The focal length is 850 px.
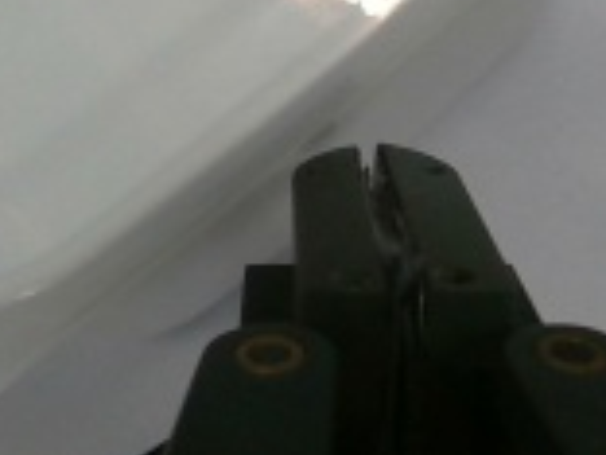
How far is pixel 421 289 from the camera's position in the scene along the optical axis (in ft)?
0.26

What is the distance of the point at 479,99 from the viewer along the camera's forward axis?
14.6 centimetres

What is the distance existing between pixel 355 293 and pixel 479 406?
0.01 metres

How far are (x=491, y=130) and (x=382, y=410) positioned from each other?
0.254ft

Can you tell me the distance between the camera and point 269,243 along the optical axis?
13.8 centimetres

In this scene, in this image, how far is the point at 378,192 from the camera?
0.11m

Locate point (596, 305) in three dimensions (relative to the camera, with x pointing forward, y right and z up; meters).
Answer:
(0.137, 0.047, -0.012)

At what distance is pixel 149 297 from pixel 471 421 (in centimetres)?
7.4

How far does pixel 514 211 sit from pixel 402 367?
2.70 inches

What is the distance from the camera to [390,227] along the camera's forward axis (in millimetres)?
94

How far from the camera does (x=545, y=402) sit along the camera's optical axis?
0.07 metres

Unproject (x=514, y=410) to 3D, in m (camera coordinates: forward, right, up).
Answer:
(0.069, 0.017, -0.015)

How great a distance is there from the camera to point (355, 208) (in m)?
0.09

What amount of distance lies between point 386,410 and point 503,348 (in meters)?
0.01

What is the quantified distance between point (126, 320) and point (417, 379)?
0.08 m

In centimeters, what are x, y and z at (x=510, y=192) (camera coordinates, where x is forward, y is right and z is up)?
(14.2, 3.5, 0.6)

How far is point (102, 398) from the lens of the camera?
0.14 metres

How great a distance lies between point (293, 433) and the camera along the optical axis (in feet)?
0.21
